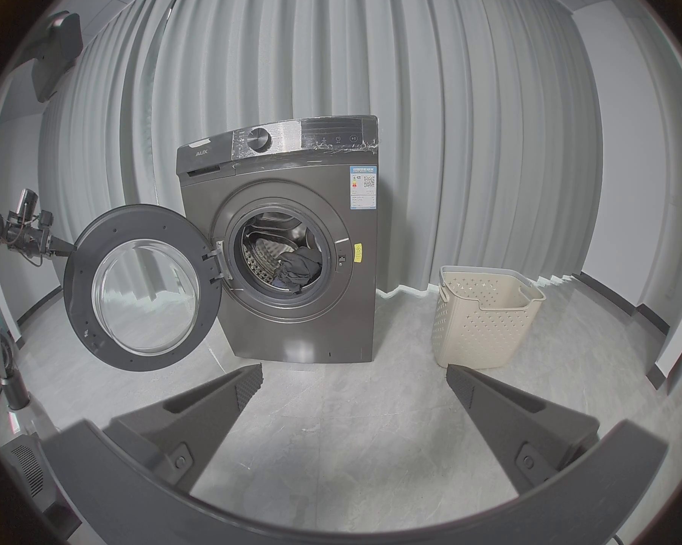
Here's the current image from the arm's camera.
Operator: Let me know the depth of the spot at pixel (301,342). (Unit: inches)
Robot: 28.1 inches
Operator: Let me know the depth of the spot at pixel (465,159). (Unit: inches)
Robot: 34.6 inches
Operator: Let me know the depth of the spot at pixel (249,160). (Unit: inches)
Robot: 17.6 inches
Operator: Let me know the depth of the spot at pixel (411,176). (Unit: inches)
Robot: 39.0 inches
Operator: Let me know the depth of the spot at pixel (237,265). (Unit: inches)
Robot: 23.7 inches
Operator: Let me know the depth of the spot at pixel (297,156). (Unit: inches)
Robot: 17.4 inches
